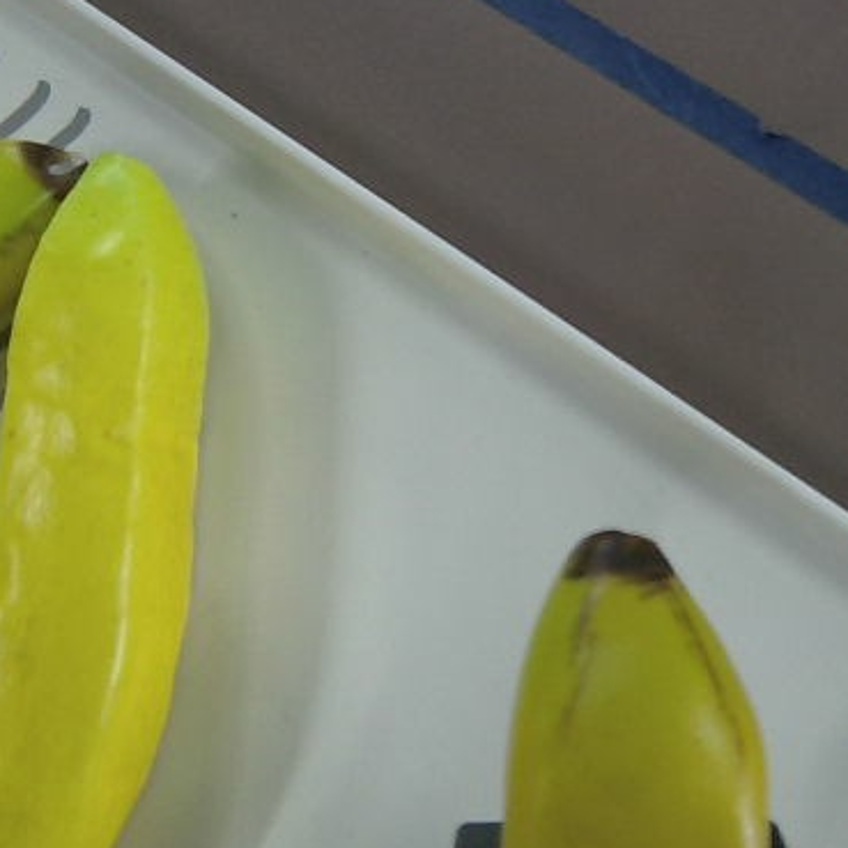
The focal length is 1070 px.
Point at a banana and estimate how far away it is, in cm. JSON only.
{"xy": [637, 759], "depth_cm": 12.3}
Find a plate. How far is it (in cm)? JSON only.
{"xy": [417, 437], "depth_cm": 21.4}
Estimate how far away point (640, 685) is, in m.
0.126
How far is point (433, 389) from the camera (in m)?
0.216
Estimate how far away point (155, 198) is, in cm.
20.1
